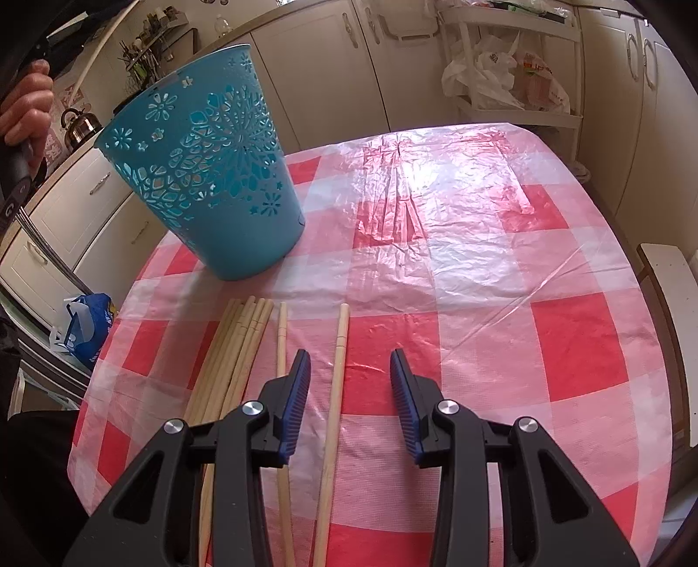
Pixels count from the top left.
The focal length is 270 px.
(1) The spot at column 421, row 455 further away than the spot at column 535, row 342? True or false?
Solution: false
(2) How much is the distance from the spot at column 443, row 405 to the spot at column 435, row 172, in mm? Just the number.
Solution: 210
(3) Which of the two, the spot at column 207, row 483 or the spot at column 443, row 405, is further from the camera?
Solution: spot at column 207, row 483
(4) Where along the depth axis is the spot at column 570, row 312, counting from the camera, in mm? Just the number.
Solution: 113
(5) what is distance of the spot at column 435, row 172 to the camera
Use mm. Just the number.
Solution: 220
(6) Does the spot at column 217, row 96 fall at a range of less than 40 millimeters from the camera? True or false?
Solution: false
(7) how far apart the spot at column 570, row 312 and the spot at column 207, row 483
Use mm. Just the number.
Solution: 222
